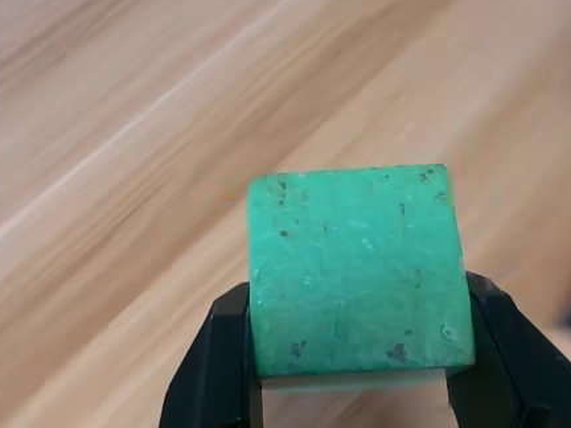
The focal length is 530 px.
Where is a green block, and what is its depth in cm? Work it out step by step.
Pixel: (361, 305)
Edges: (250, 286), (463, 270)
Apparent span = sqrt((463 - 250)^2 + (286 - 270)^2) = 214 px
True span: about 4.2 cm
Distance from the camera = focal length * true span / apparent span = 530 * 4.2 / 214 = 10.4 cm
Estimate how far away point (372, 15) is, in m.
0.305
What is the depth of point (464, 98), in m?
0.263
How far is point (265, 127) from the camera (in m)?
0.276
